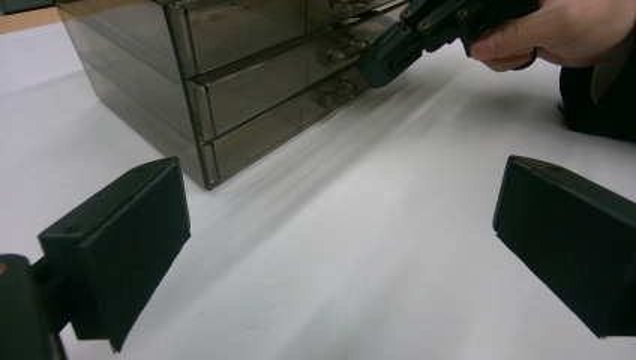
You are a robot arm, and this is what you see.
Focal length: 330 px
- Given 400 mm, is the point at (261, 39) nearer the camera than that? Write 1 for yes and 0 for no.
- 1
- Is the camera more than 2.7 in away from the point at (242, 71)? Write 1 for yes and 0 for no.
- 1
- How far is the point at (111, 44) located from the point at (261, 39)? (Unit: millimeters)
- 82 mm
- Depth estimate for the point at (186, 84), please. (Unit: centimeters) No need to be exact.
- 14 cm
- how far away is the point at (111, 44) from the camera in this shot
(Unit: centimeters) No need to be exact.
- 17 cm
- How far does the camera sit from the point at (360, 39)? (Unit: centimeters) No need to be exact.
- 23 cm
